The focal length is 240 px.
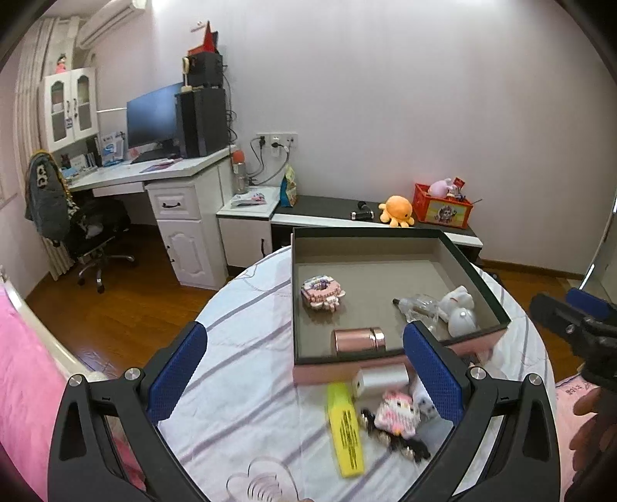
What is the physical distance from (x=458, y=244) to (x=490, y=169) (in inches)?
25.76

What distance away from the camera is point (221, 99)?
3.443ft

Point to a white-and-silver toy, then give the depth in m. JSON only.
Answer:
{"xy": [459, 313], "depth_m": 0.249}

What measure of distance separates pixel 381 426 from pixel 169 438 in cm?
21.3

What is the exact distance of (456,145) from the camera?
3.635 feet

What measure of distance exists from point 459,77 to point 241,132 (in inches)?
54.26

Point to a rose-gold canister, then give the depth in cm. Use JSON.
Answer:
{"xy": [359, 342], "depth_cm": 22.1}

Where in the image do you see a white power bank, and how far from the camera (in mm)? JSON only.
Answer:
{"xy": [382, 380], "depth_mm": 197}

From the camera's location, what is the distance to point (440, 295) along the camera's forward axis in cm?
33.2

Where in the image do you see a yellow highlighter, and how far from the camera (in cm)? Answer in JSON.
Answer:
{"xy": [345, 429], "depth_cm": 17.5}

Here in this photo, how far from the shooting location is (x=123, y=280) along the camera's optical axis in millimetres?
1328

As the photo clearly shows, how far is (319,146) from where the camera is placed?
50.21 inches

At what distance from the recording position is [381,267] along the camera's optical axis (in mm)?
388

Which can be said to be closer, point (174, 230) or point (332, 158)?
point (174, 230)

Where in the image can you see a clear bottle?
(418, 305)

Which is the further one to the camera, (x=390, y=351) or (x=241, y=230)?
(x=241, y=230)

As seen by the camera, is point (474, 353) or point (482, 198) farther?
point (482, 198)

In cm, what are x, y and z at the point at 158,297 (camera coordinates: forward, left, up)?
(123.8, 88.0, -26.6)

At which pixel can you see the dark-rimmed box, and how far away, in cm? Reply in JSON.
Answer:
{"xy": [478, 278], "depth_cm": 28.5}

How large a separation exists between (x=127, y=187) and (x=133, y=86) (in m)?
0.979

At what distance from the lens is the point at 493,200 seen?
1.224 meters

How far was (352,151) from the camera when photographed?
126.5 cm

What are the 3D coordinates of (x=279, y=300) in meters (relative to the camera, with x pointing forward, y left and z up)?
(0.329, 0.033, -0.065)
